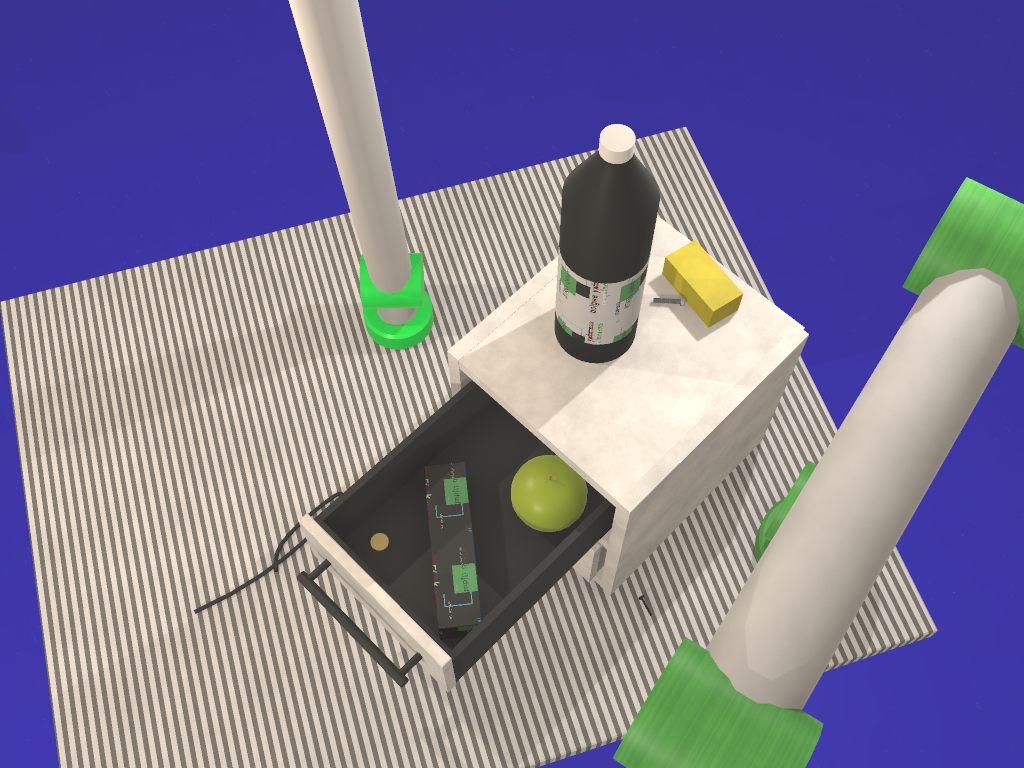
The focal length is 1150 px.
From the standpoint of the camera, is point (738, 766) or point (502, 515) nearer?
point (738, 766)

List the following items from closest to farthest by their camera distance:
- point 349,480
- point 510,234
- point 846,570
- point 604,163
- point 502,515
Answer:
1. point 846,570
2. point 604,163
3. point 502,515
4. point 349,480
5. point 510,234

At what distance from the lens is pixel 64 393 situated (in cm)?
150.7

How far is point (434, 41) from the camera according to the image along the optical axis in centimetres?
272.3

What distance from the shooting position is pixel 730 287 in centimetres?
122.3

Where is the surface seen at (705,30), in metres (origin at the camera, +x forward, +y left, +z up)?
(2.737, -0.460, 0.840)

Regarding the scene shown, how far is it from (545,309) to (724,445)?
10.01 inches

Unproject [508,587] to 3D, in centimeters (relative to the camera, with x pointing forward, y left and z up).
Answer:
(123.1, 0.4, -21.8)

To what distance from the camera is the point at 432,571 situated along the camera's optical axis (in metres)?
1.240

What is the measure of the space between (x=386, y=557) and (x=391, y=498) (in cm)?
6.9

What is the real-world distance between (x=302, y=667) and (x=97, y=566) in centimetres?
28.7

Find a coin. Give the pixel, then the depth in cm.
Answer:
(379, 541), 125.4 cm

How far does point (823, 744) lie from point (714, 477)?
824 millimetres

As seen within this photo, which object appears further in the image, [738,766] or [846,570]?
[846,570]

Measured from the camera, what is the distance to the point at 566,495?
1.205m

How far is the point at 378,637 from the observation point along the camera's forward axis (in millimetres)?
1354

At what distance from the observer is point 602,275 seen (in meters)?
1.070

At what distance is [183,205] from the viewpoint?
2.502 meters

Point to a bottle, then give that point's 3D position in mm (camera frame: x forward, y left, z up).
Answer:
[604,249], at (1033, -83, 121)
